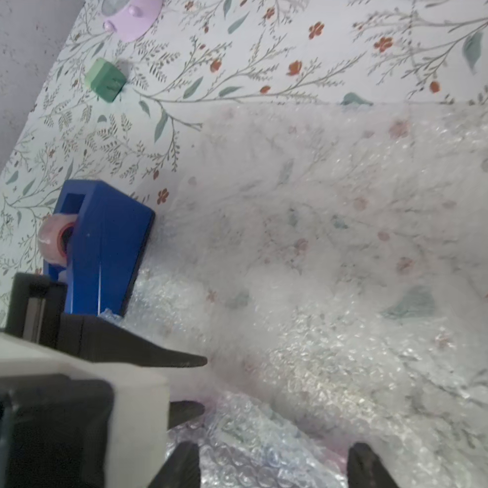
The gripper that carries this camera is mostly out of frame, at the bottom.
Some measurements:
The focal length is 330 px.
the blue dispenser located at (102, 246) horizontal side vs hand	left
approach-axis distance from the jaw tips to the wrap located at (367, 241)	0.16m
approach-axis distance from the jaw tips to the blue dispenser located at (102, 246)	0.22m
L/R of the wrap located at (367, 241) w.r.t. gripper	right
